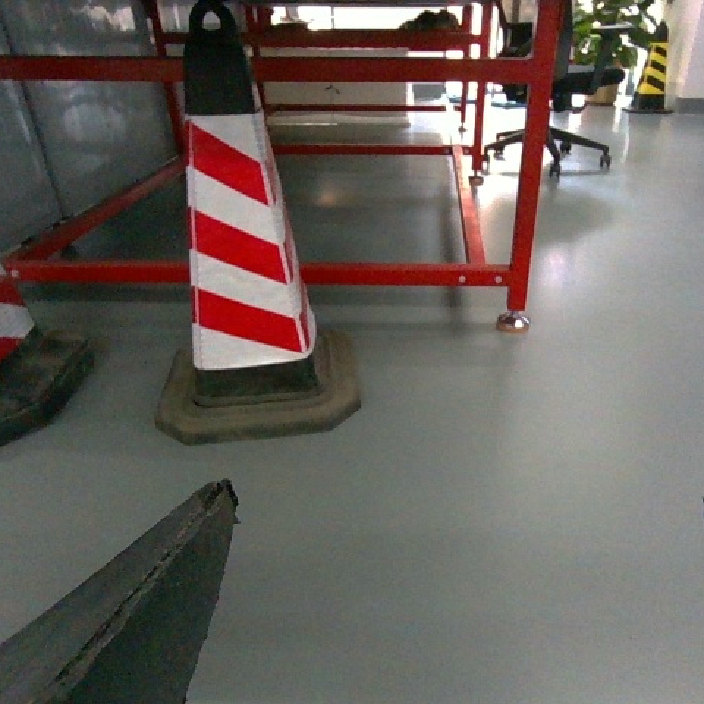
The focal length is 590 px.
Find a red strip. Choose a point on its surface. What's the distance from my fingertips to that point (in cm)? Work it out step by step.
Where the fingertips would meet: pixel (467, 499), depth ≈ 10.1 cm
Red strip: pixel (214, 157), depth ≈ 91.7 cm
Forward = object depth - fingertip depth = 91.7 - 10.1 = 81.6 cm
Right of the fingertips ≈ -32.2 cm
Down from the fingertips ≈ -35.1 cm
Straight-line distance = √(forward² + right² + down²) = √(81.6² + (-32.2)² + (-35.1)²) = 94.5 cm
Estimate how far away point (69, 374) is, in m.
1.15
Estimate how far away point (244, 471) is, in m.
0.97
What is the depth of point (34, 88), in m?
1.68
